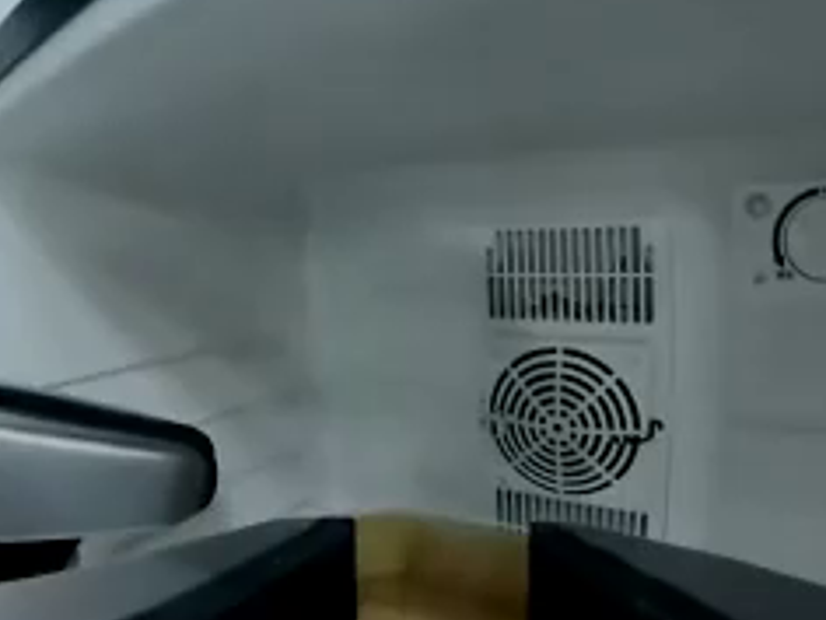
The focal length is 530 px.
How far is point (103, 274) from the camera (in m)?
0.23
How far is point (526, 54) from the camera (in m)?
0.12
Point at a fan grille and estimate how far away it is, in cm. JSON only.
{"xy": [579, 415], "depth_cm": 25.3}
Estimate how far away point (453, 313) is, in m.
0.30
